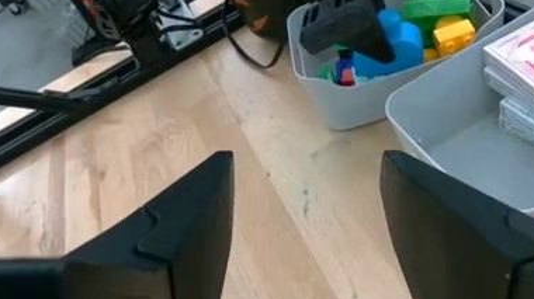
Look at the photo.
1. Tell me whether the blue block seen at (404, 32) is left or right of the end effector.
Right
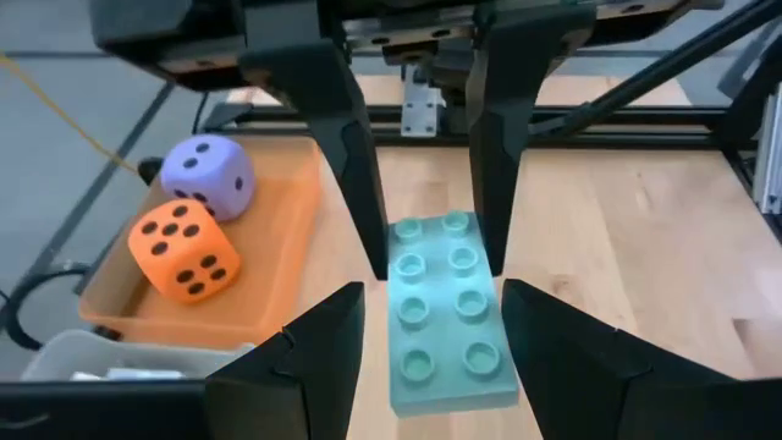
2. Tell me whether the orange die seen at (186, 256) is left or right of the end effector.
Left
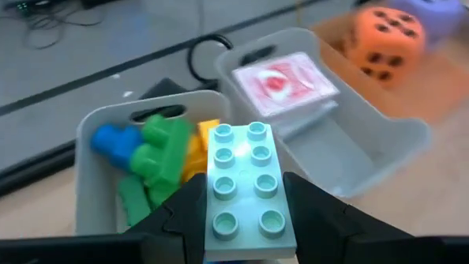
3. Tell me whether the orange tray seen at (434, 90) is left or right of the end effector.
Right
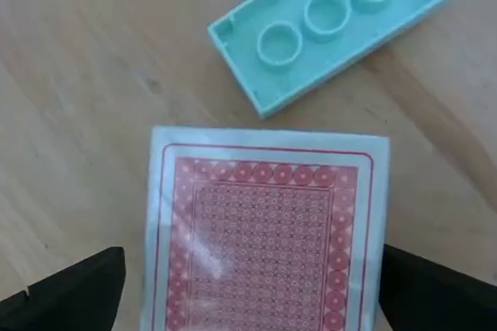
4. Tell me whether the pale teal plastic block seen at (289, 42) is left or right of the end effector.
Right
